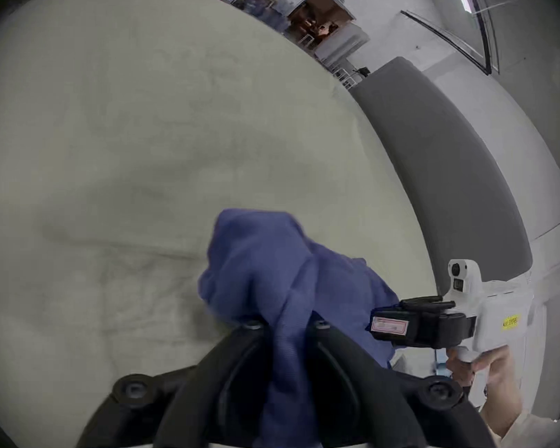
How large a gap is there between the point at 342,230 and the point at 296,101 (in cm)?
30.5

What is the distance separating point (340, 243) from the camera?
26.8cm

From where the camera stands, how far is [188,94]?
0.19 meters

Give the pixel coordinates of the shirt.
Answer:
[276, 266]

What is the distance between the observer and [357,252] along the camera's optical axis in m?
0.29

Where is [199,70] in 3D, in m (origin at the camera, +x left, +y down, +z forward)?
(0.120, -0.226, 0.218)

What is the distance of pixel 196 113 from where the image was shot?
18.7 cm

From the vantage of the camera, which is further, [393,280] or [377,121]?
[377,121]

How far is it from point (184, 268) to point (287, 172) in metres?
0.17

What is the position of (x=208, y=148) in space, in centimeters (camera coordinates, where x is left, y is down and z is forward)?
(7.3, -7.6, 18.2)

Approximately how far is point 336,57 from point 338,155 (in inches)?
260.47

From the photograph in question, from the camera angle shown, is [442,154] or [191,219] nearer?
[191,219]

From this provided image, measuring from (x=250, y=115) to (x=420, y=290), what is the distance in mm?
628

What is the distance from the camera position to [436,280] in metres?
0.67

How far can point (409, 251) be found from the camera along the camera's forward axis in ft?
1.68

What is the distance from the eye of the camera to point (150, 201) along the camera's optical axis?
0.422 ft

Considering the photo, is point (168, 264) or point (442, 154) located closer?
point (168, 264)

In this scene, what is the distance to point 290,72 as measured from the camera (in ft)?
1.54
